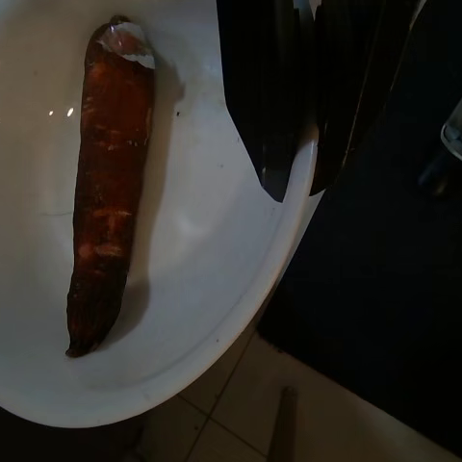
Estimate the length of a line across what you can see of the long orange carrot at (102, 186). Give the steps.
True size ≈ 2.4 cm
Edges: (76, 185), (141, 189)
Size in pixels = √((141 − 76)² + (189 − 185)²) = 65 px
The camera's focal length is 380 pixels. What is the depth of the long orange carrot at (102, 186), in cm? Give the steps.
Distance from the camera = focal length × true size / size in pixels = 380 × 2.4 / 65 = 14.0 cm
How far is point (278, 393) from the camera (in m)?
0.705
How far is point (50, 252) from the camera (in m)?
0.152
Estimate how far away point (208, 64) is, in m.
0.139
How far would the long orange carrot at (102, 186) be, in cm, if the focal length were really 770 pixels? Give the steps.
Distance from the camera = focal length × true size / size in pixels = 770 × 2.4 / 65 = 28.4 cm
